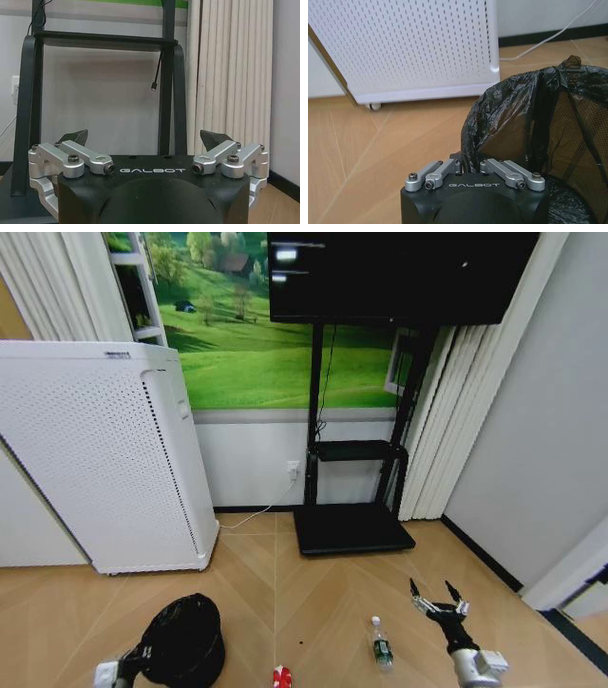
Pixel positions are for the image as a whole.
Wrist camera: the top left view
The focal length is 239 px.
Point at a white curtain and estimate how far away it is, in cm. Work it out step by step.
Position in the image: (233, 42)
Edge pixels: (187, 42), (271, 44)
Size in the image = √((271 − 187)² + (44 − 42)²) = 84 px
Physical size ≈ 37.2 cm
Depth = focal length × physical size ÷ size in the image = 239 × 37.2 ÷ 84 = 105.8 cm
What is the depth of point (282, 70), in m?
1.016
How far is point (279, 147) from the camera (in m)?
1.029
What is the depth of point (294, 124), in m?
0.956
